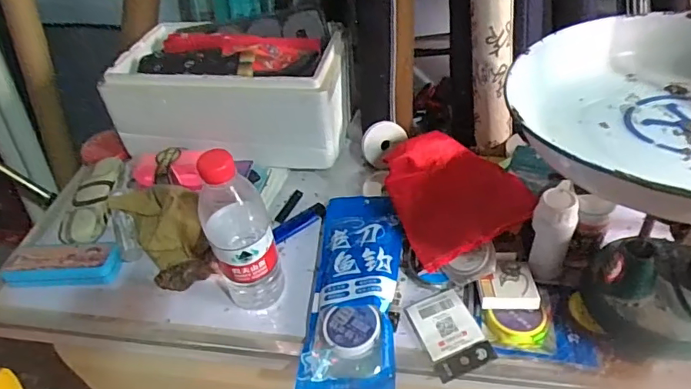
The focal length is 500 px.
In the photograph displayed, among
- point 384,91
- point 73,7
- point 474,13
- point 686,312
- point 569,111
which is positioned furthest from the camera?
point 73,7

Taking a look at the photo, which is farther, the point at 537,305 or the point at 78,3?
the point at 78,3

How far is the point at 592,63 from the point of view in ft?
1.518

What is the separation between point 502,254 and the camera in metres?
0.568

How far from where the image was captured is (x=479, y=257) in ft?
1.770

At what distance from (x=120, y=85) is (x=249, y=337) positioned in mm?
378

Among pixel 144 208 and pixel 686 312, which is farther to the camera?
pixel 144 208

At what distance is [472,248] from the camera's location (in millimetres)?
542

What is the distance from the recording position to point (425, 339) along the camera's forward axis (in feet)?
1.702

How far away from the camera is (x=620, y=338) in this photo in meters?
0.495

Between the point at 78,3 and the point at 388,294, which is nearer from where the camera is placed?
the point at 388,294

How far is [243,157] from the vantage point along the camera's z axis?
0.718 metres

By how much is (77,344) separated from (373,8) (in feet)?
1.993

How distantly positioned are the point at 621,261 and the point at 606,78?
175 mm

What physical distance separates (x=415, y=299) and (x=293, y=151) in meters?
0.267

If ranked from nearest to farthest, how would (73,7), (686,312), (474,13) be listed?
(686,312) < (474,13) < (73,7)

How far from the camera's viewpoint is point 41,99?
100.0cm

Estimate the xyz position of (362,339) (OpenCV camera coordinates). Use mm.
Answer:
(17, 146, 501)

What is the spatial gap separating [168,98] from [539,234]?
49.8cm

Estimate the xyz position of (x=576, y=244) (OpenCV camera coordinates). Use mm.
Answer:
(254, 54, 546)

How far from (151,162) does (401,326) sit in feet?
1.313

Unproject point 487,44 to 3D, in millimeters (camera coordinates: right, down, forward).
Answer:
(177, -188, 620)

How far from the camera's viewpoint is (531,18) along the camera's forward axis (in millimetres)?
626
